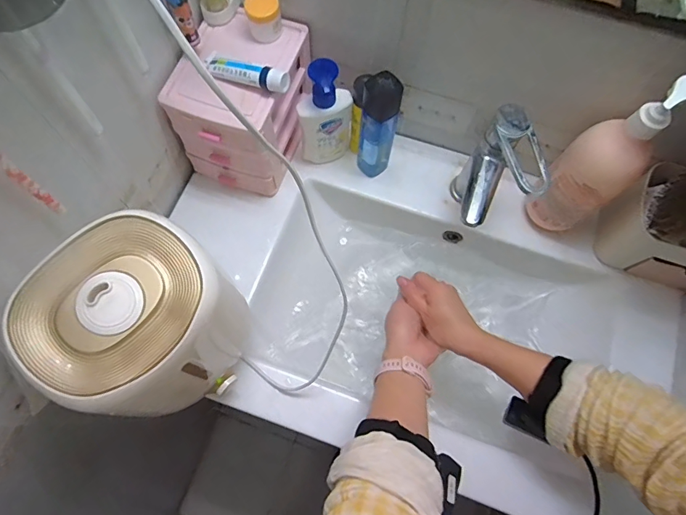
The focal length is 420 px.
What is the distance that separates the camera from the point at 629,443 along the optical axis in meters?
0.374

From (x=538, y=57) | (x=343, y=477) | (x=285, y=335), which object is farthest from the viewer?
(x=285, y=335)

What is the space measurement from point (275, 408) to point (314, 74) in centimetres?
41.2

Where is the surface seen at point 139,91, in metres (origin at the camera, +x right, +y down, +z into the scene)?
(-0.235, -0.190, 0.487)

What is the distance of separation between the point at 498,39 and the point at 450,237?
271 millimetres

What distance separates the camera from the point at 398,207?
0.639m

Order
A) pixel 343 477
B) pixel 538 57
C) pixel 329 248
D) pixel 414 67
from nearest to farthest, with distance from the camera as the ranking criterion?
pixel 343 477 < pixel 538 57 < pixel 414 67 < pixel 329 248

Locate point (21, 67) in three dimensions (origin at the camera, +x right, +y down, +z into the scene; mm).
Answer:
(-255, -150, 332)

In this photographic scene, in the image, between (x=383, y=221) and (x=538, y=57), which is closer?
(x=538, y=57)

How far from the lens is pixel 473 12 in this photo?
0.459 m

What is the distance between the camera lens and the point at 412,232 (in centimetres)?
67.0

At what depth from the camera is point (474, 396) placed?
617 millimetres

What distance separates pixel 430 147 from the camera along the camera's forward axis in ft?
2.182

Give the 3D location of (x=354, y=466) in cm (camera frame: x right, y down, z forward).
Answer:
(0.9, 17.1, 34.2)

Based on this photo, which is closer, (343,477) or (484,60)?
(343,477)

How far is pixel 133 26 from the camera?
44.6 cm

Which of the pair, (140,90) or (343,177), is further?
(343,177)

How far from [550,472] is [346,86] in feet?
1.884

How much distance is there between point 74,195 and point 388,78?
36.9 centimetres

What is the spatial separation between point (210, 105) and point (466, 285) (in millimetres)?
457

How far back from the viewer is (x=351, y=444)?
362mm

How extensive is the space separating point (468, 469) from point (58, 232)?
538mm

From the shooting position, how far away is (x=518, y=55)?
0.488 metres
